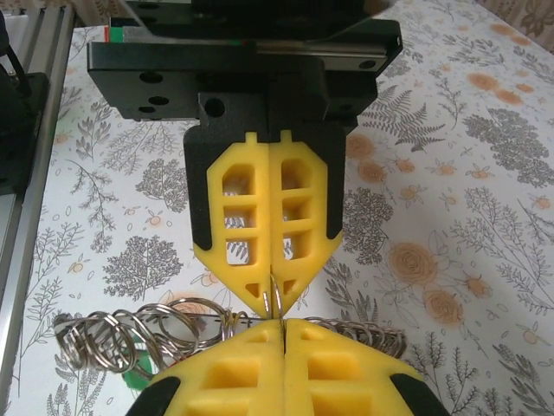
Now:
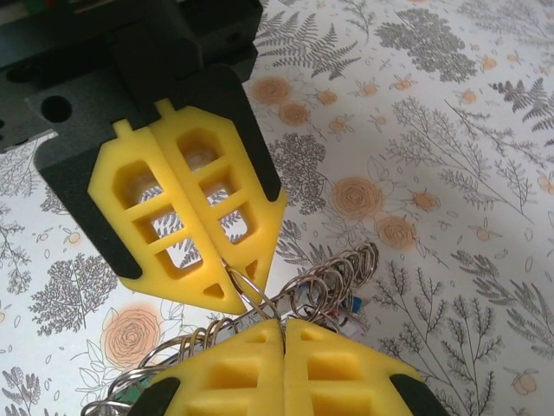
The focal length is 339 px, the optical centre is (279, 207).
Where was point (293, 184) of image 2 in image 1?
[355, 233]
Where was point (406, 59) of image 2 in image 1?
[488, 152]
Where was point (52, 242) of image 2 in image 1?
[136, 218]
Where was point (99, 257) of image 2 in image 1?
[172, 243]
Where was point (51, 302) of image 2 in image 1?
[122, 268]
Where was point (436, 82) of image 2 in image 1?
[513, 181]
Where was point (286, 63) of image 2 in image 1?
[375, 126]
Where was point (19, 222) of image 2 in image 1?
[115, 194]
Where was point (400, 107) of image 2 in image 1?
[472, 194]
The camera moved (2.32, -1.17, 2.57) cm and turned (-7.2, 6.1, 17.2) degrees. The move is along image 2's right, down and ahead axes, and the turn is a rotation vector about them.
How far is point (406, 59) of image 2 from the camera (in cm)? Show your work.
Match in image 1: (488, 152)
Lens distortion: small
With the camera's turn undone = (488, 152) rotated by (7.2, -6.1, -17.2) degrees = (418, 58)
Disparity in x = 418 - 406 = 12 px
Pixels from centre = 418 - 279 = 139 px
Depth = (focal length * move right - pixels from centre * move ahead) / disparity = (339 * 2.32 - 139 * 2.57) / 12 = (786.48 - 357.23) / 12 = 429.25 / 12 = 35.8 cm
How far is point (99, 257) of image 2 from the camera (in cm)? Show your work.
Match in image 1: (172, 243)
Lens distortion: small
With the camera's turn undone = (172, 243) rotated by (7.2, -6.1, -17.2) degrees = (143, 238)
Disparity in x = 143 - 99 = 44 px
Pixels from centre = 143 - 279 = -136 px
Depth = (focal length * move right - pixels from centre * move ahead) / disparity = (339 * 2.32 - (-136) * 2.57) / 44 = (786.48 - (-349.52)) / 44 = 1136 / 44 = 25.8 cm
